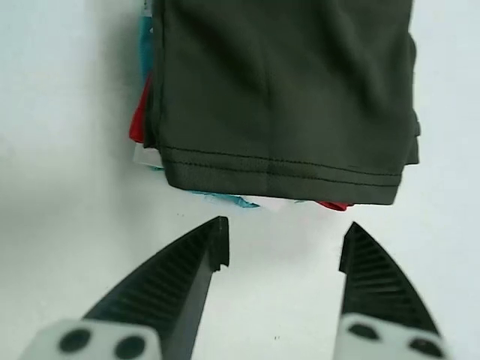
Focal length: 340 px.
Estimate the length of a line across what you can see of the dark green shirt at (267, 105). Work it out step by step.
Actual size ≈ 15.1 cm
Edge pixels: (139, 105), (412, 105)
Size in the image = 412 - 139 = 273 px
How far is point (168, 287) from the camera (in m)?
0.09
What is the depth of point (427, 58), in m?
0.28
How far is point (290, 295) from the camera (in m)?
0.24
